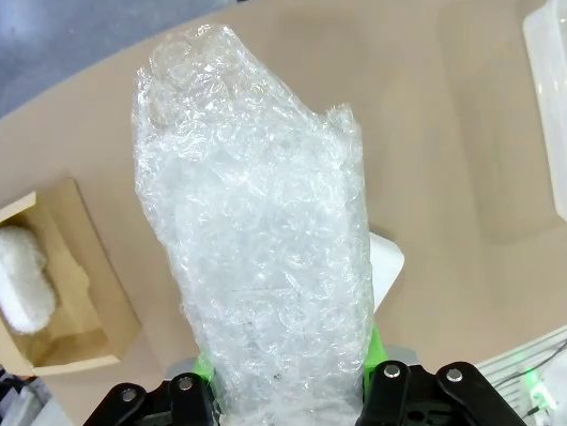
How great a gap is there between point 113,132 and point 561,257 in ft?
2.21

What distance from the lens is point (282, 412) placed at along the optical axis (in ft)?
0.40

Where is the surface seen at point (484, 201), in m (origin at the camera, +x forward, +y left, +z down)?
(0.478, -0.270, -0.016)

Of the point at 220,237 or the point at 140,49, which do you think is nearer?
the point at 220,237

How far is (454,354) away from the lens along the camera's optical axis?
0.54 meters

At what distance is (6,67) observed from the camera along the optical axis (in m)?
1.28

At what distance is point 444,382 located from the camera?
0.10m

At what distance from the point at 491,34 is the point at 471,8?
0.144 ft

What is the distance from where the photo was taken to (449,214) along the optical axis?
0.48 m

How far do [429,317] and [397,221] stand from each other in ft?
0.52

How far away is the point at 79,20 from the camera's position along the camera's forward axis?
1237 millimetres

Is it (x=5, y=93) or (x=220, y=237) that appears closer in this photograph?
(x=220, y=237)

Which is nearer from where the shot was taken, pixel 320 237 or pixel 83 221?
pixel 320 237

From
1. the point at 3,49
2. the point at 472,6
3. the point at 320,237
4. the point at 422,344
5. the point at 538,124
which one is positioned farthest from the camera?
the point at 3,49

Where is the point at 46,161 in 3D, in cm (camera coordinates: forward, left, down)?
(48.0, 33.7, -7.5)

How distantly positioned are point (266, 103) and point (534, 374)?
910 millimetres

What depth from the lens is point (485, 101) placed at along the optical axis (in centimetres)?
44.3

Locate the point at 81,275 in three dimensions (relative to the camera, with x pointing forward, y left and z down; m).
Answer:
(0.435, 0.250, 0.077)

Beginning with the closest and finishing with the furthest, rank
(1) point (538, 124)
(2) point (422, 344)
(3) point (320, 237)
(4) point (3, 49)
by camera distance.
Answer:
(3) point (320, 237)
(1) point (538, 124)
(2) point (422, 344)
(4) point (3, 49)

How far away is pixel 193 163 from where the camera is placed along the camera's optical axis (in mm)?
105

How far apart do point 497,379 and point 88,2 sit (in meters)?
1.77

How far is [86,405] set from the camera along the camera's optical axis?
59.4 cm

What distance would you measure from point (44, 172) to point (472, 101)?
591 millimetres
